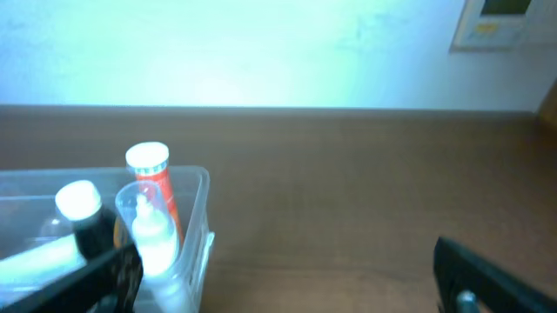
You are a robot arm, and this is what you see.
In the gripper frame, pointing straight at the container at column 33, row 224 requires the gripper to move down.
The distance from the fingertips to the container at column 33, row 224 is 36.2 centimeters.
